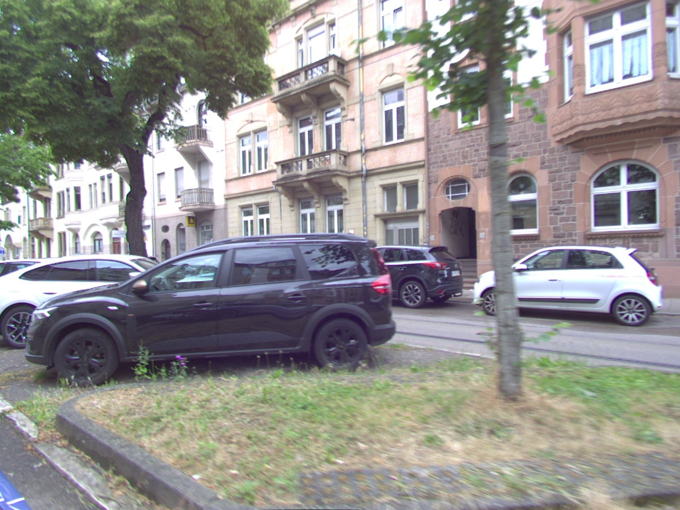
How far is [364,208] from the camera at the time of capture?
17.3 m

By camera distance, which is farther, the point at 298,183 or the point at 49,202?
the point at 49,202

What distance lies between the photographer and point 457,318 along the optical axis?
942 centimetres

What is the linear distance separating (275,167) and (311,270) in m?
16.5

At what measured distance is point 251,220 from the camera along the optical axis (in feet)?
72.6

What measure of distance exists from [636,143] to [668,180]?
20.0 ft

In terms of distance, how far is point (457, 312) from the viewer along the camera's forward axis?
10.2 metres

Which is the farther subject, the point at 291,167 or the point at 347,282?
the point at 291,167

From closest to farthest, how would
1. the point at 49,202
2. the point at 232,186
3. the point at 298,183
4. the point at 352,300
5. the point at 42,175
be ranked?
the point at 352,300 < the point at 42,175 < the point at 298,183 < the point at 232,186 < the point at 49,202

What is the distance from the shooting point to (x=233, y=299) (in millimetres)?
4785

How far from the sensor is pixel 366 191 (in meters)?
17.3

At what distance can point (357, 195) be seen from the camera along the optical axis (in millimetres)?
17434

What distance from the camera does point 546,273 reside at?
359 inches

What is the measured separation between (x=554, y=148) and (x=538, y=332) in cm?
783

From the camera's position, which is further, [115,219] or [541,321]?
[115,219]

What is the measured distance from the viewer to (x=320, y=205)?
18.7 meters

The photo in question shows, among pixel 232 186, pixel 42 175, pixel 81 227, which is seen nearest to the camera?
pixel 42 175

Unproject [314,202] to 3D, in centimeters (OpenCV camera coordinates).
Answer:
(-121, -236, 1976)

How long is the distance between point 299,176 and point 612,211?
11593mm

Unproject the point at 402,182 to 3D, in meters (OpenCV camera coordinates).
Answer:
(2.36, -2.68, 16.38)

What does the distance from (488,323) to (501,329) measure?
101cm

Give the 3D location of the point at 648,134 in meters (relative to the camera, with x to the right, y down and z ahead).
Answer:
(8.11, -3.09, 11.63)

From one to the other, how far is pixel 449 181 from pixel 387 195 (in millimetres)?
2820
